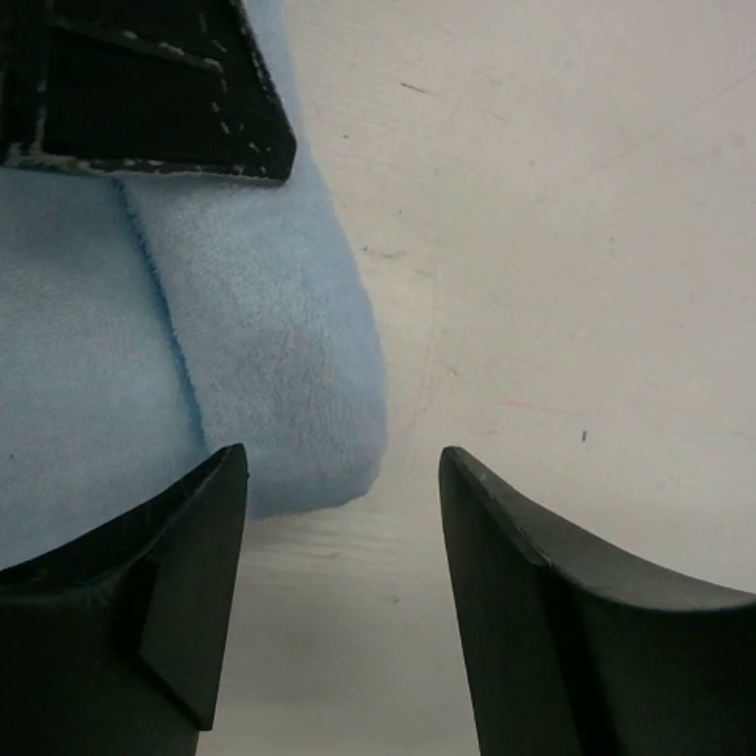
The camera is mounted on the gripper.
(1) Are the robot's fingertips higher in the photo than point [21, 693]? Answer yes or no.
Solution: Yes.
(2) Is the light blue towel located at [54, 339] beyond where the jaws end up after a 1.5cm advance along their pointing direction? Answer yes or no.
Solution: yes
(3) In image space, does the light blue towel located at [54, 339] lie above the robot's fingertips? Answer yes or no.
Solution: Yes.
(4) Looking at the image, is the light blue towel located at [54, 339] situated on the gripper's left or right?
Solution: Looks like left.
